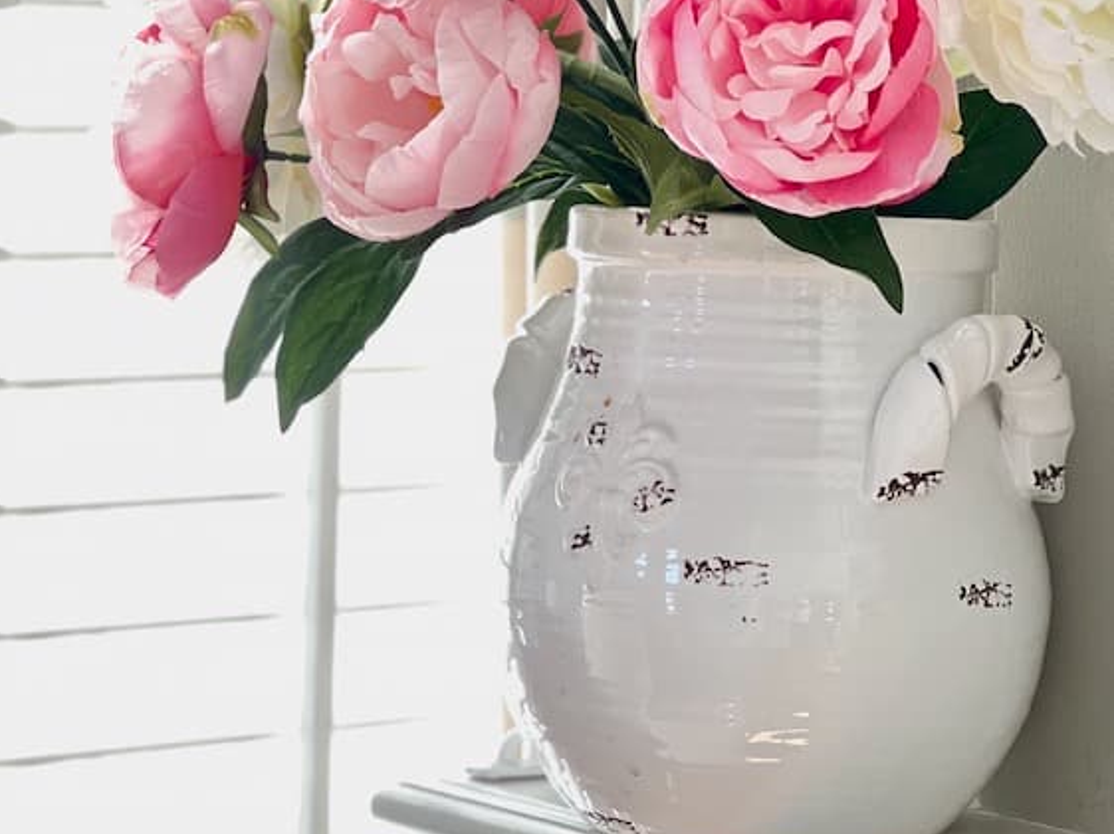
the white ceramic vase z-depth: 1.36 m
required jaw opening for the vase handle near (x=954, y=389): 0.07 m
